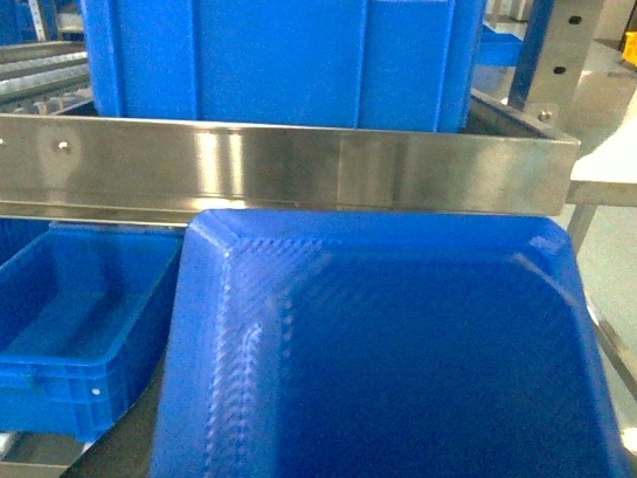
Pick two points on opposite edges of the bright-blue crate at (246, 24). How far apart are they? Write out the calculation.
Real span: about 30.7 cm
Edge pixels: (85, 24), (479, 24)
Apparent span = 479 - 85 = 394 px
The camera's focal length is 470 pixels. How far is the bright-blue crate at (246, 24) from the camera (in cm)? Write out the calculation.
Depth = focal length * real span / apparent span = 470 * 30.7 / 394 = 36.6 cm
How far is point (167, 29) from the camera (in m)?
0.368
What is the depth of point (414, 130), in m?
0.394
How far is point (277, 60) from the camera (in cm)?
37.4
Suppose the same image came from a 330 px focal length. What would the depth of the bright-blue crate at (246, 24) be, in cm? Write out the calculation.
Depth = focal length * real span / apparent span = 330 * 30.7 / 394 = 25.7 cm
